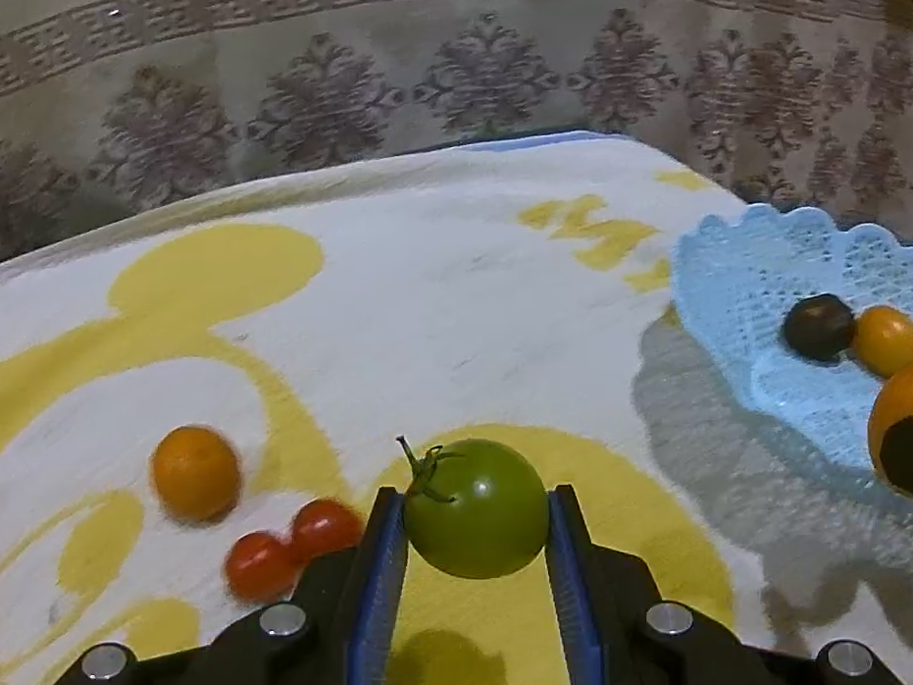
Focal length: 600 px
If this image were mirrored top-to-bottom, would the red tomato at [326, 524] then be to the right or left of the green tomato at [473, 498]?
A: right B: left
B
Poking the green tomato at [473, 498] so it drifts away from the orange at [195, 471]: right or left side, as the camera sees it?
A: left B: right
A
